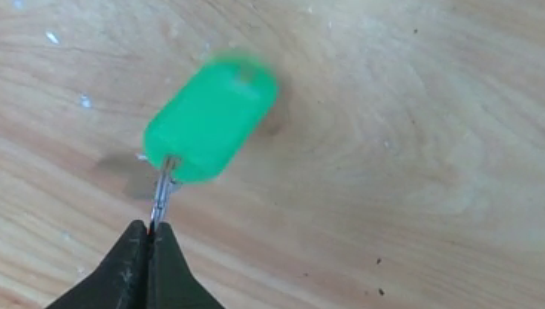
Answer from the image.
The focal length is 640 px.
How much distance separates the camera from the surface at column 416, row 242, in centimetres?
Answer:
19.8
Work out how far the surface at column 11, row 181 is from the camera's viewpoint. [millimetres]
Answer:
198
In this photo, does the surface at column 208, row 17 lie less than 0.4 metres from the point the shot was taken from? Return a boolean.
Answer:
True
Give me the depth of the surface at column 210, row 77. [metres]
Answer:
0.177
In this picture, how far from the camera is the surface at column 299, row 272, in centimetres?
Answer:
20.3
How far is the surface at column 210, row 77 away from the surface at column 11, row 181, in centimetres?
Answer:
7.7
